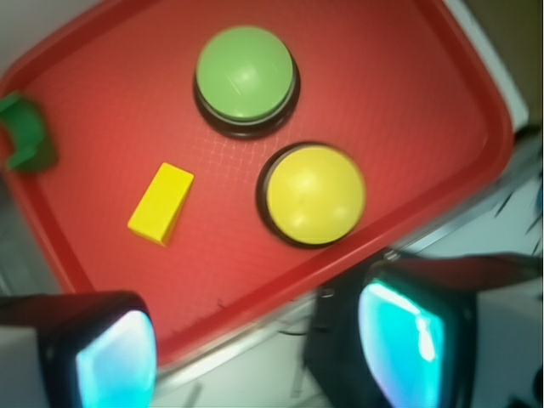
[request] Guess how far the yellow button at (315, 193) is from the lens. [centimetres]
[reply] Approx. 19.4 centimetres
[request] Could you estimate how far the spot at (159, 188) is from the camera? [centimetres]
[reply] Approx. 22.0 centimetres
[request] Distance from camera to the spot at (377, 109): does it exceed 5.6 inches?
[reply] Yes
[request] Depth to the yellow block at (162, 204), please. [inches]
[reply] Approx. 8.6 inches
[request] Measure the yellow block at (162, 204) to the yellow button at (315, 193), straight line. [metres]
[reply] Approx. 0.117 metres
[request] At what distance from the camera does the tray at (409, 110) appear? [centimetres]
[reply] Approx. 23.2 centimetres
